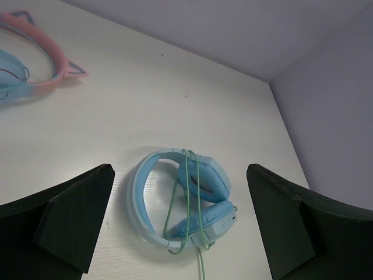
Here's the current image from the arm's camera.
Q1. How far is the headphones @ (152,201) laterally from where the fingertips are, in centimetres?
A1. 6.0 cm left

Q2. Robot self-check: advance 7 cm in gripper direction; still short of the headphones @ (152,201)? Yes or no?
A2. yes

